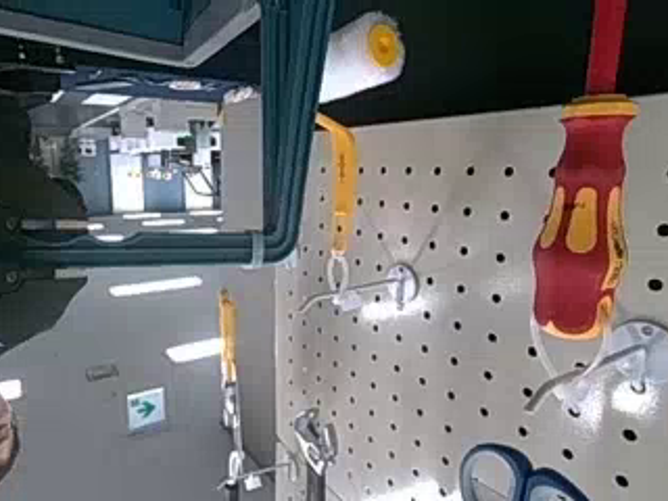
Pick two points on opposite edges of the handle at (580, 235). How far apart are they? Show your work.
Actual size ≈ 9.6 cm
Opposite edges: (575, 337), (589, 99)
Size in the image = √((589 − 575)² + (337 − 99)²) = 238 px
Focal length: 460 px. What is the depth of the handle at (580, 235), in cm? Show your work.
Depth = focal length × actual size / size in the image = 460 × 9.6 / 238 = 18.6 cm
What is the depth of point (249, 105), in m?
2.125
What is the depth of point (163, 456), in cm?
312.1
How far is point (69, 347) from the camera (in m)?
3.327
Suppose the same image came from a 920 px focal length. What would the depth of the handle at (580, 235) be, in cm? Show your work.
Depth = focal length × actual size / size in the image = 920 × 9.6 / 238 = 37.1 cm
